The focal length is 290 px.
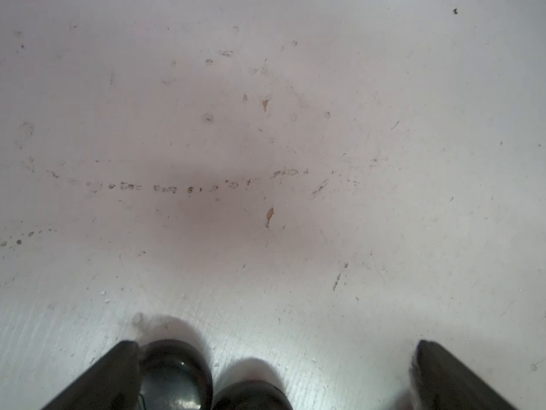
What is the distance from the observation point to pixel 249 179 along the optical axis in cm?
17.1

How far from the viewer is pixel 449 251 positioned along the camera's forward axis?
19.7 centimetres

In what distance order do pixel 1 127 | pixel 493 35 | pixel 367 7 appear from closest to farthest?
pixel 1 127 → pixel 367 7 → pixel 493 35

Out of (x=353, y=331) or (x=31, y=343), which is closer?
(x=31, y=343)

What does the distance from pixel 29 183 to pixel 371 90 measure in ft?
0.66

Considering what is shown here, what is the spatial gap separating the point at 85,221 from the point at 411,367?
0.21 metres

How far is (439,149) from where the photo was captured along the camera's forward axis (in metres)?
0.20

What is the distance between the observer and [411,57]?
196 millimetres

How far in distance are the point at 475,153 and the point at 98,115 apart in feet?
0.79

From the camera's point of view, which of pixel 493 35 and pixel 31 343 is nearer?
pixel 31 343

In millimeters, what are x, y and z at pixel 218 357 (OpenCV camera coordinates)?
(-30, 80, 167)

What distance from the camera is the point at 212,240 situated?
0.17 metres

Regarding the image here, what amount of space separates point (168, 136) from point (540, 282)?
27.4 centimetres

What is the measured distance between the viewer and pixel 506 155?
210 mm

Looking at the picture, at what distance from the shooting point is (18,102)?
0.15 meters

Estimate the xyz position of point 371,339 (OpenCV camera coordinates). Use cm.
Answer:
(6.2, 7.8, 18.4)

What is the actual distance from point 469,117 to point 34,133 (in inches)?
10.61

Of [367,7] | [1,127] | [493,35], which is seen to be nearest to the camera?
[1,127]

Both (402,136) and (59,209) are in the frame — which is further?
(402,136)

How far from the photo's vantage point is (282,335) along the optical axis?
0.570 ft

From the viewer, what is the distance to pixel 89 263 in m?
0.15

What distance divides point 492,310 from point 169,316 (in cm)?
21.3

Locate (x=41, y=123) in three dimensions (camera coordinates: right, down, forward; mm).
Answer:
(-120, -40, 151)
